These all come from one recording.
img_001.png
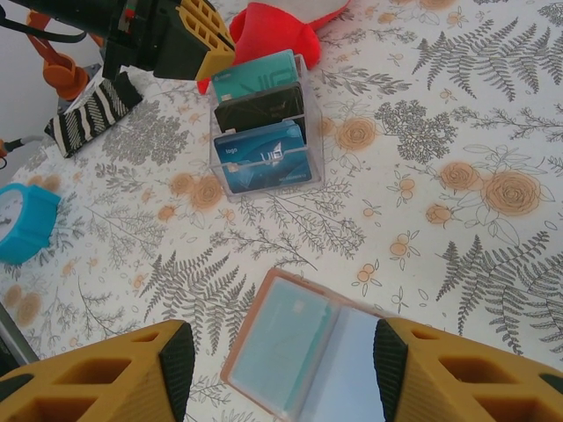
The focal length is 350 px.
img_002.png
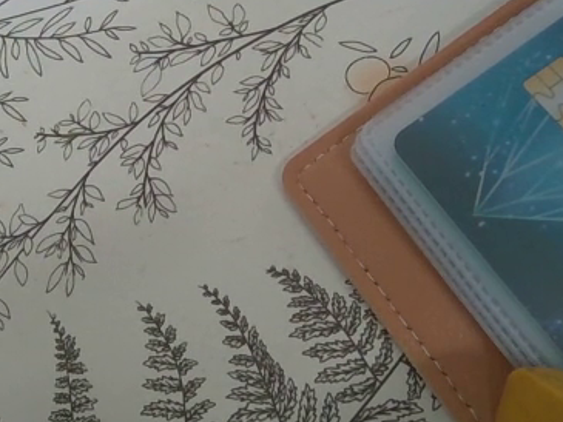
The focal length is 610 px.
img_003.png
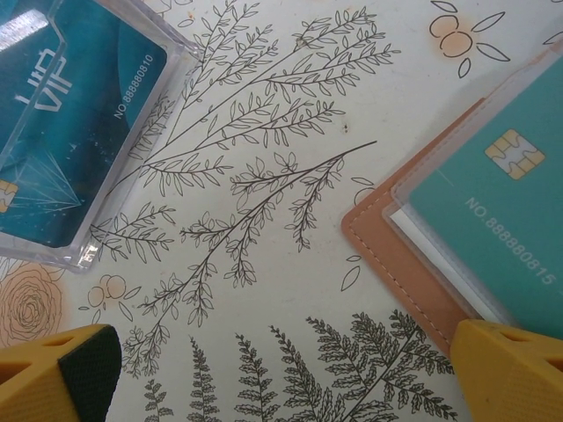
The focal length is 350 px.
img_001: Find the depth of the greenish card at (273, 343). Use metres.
Estimated at 0.284 m.

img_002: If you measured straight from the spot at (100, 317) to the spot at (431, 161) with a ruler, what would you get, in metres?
Roughly 0.067 m.

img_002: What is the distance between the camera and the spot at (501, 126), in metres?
I'd estimate 0.108 m.

